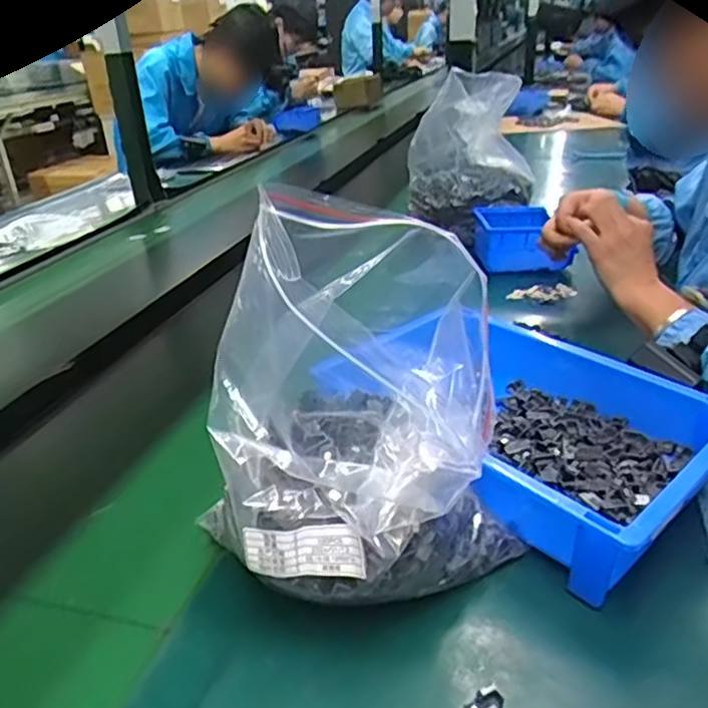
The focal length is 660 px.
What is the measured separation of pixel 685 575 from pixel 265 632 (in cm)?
29.5

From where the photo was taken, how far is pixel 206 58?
1.99 m

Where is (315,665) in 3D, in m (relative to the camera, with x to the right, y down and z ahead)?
(-0.023, 0.189, 0.400)

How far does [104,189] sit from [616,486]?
1640 mm

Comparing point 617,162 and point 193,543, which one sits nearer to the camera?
point 193,543

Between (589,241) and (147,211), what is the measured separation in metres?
1.03

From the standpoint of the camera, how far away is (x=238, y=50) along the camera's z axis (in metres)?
1.94

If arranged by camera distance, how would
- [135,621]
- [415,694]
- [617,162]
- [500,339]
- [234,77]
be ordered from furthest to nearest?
[234,77] → [617,162] → [500,339] → [135,621] → [415,694]

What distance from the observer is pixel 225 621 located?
0.43 meters

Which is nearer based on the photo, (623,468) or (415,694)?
(415,694)

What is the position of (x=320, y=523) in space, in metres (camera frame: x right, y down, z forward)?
(-0.019, 0.098, 0.380)

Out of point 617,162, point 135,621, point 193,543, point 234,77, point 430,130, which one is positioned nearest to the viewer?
point 135,621

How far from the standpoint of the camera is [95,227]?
1.32 m

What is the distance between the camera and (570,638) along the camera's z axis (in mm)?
428

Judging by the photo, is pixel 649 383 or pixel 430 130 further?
pixel 430 130

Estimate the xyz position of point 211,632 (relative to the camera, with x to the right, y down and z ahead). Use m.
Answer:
(-0.092, 0.180, 0.426)

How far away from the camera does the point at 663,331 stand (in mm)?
686

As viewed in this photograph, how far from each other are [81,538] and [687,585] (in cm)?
45.8

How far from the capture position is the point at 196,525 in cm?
52.3

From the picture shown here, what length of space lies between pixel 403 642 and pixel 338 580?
76mm

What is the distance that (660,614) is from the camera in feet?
1.45

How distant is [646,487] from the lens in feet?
1.70

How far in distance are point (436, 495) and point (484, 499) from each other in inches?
3.94
